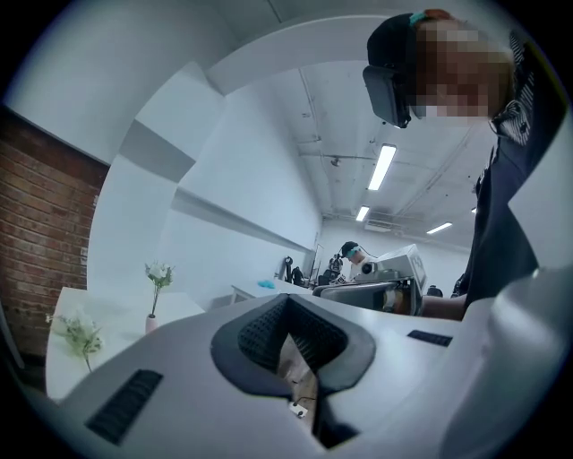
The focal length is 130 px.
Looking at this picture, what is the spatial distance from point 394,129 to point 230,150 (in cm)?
238.4

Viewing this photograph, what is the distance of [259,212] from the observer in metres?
1.661

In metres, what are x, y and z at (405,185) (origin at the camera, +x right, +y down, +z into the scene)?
(2.927, -1.108, 2.651)

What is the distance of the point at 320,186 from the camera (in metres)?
3.573

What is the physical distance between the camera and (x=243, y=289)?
4.430 ft

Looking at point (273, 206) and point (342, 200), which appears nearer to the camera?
point (273, 206)

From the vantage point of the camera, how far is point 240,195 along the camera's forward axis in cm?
131.4

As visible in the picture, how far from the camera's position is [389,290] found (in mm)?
137

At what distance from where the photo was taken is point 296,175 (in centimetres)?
255.4

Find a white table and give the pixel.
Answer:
(116, 314)

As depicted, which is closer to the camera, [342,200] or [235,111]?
[235,111]

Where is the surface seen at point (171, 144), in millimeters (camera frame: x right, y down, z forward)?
(-603, -443, 507)

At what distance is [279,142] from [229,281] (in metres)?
2.047

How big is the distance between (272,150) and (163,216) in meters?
1.530

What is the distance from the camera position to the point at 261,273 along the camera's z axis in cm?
223.7

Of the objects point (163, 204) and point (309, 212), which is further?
point (309, 212)

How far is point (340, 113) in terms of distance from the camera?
157.1 centimetres

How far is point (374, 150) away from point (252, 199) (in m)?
2.297
